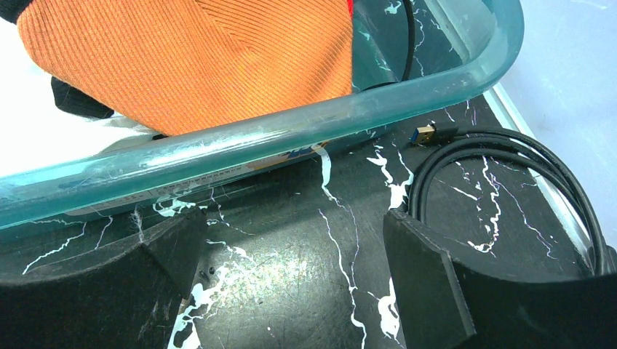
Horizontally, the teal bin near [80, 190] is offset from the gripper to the left.
